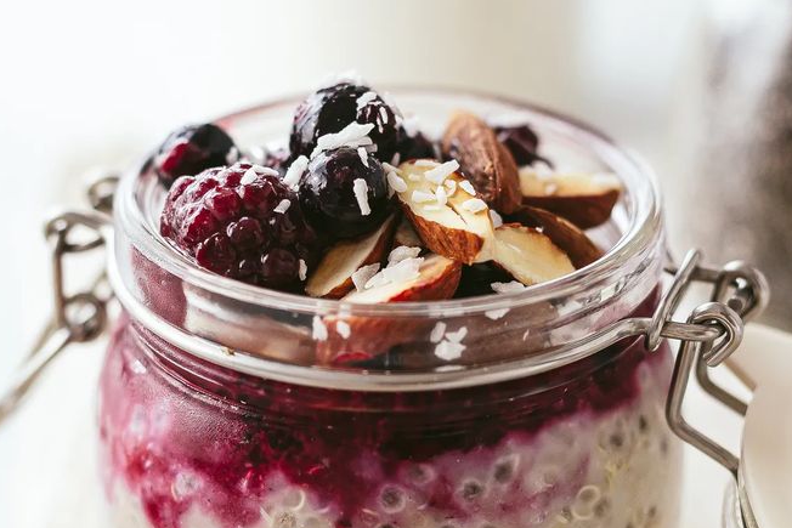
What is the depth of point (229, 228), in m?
0.323
